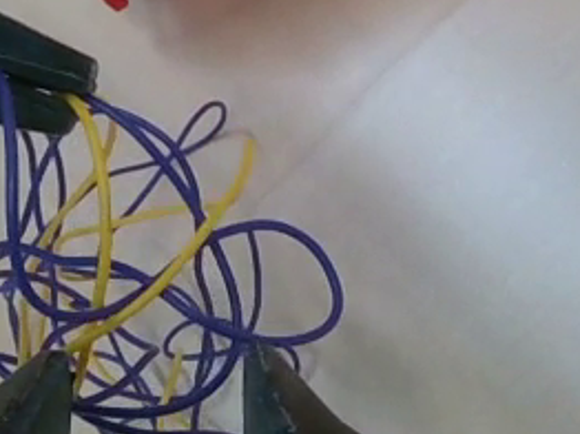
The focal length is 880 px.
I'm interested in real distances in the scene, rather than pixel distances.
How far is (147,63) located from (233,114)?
4.3cm

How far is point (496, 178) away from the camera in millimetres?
256

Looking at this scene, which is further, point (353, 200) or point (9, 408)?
point (353, 200)

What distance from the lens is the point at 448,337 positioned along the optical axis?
0.25m

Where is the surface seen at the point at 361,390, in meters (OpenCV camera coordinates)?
(0.020, 0.051, 0.257)

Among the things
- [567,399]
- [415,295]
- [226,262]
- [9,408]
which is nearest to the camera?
[9,408]

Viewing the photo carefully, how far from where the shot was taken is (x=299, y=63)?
28.9cm

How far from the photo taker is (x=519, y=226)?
0.25 metres

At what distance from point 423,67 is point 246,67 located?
0.06 m

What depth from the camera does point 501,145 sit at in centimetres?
25.7

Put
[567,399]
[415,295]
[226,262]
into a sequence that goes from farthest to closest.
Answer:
[226,262] > [415,295] > [567,399]

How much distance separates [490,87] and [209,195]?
0.09 metres

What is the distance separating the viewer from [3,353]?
1.017 feet

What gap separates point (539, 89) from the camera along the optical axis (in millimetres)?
257

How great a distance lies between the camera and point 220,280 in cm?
28.2

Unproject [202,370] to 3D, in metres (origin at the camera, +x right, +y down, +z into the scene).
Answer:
(-0.028, 0.048, 0.271)

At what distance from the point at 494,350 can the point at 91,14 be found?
0.632ft

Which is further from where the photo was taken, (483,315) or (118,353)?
(118,353)

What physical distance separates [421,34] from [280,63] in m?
0.05

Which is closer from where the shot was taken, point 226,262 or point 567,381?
point 567,381

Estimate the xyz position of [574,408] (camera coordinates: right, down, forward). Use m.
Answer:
(0.073, 0.050, 0.234)

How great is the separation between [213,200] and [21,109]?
0.15 meters

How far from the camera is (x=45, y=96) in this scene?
0.15 meters
